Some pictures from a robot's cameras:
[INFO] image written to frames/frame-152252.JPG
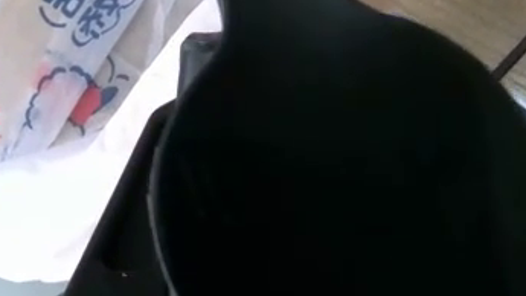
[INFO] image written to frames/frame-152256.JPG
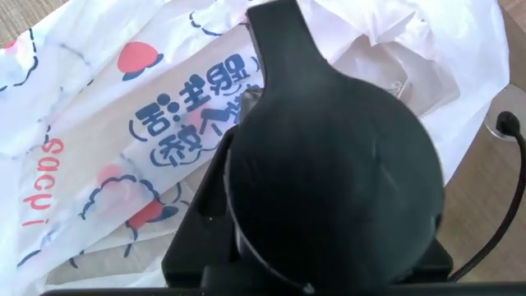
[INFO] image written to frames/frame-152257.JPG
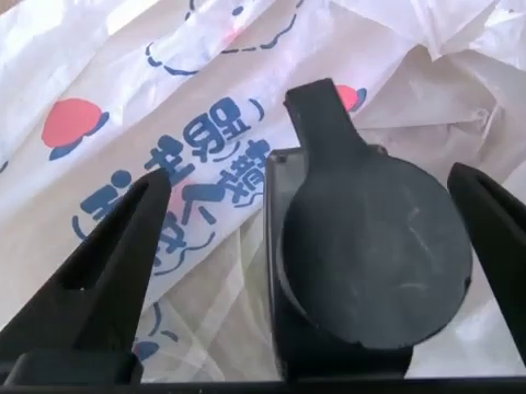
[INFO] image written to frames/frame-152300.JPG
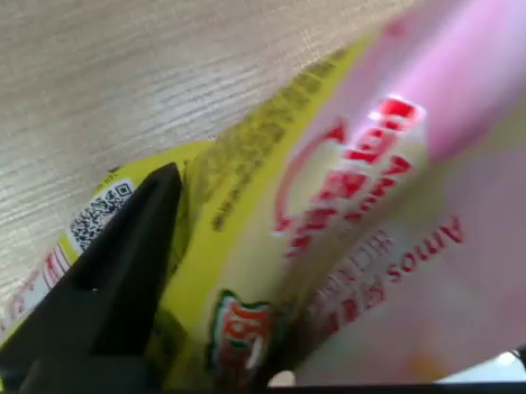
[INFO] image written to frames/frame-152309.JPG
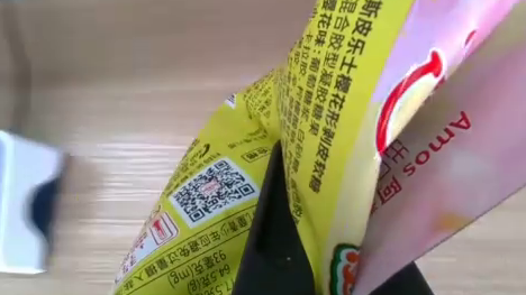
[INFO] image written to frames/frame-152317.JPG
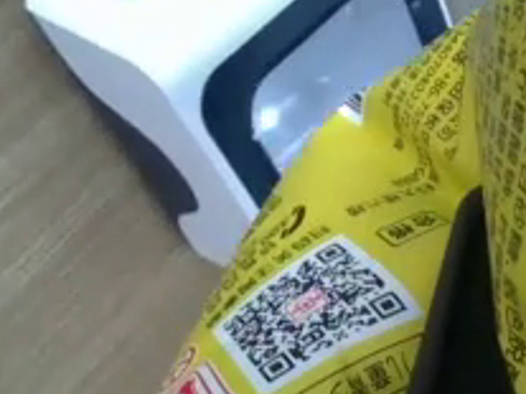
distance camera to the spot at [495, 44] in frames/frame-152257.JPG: 0.140 m
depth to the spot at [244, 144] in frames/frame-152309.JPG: 0.118 m
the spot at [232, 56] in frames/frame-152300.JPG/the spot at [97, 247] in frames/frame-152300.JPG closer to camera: the spot at [97, 247] in frames/frame-152300.JPG
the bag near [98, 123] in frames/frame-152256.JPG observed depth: 0.181 m
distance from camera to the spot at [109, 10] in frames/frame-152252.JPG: 0.300 m
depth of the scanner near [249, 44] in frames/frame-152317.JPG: 0.217 m
